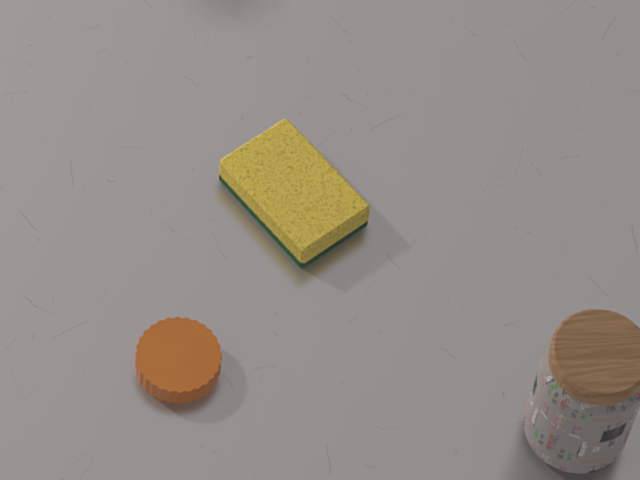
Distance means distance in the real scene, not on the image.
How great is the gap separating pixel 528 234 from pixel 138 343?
0.288m

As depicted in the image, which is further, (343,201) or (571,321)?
(343,201)

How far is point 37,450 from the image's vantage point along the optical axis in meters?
1.647

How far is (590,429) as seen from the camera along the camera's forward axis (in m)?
1.608

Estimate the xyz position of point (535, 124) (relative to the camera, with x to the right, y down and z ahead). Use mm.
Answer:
(154, -82, 1811)

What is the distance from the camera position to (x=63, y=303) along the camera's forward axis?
1706 millimetres

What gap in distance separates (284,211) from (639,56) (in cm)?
30.7

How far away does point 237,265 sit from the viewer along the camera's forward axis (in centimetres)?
173.1

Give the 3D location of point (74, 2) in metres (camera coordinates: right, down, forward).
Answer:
(-0.178, -0.172, 1.838)

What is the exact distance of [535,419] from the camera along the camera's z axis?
1.643 m

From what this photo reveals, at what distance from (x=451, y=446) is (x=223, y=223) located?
22.6 centimetres

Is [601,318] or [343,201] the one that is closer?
[601,318]

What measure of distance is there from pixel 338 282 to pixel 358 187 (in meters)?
0.079

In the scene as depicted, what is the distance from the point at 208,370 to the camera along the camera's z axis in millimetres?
1669

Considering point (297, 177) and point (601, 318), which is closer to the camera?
point (601, 318)

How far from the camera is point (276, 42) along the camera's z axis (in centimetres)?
183.2

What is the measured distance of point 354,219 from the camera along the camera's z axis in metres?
1.731

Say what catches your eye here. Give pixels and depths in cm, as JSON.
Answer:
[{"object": "cap", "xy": [178, 360], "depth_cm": 167.1}, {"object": "jar", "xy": [585, 392], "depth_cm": 157.7}]
